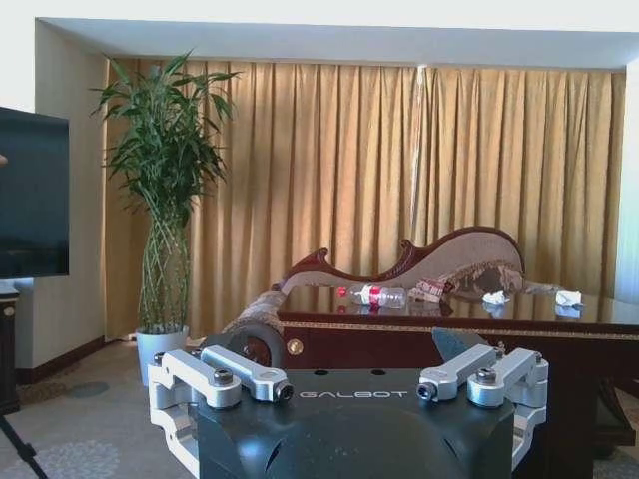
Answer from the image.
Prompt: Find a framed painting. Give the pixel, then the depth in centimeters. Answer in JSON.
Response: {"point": null, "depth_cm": null}

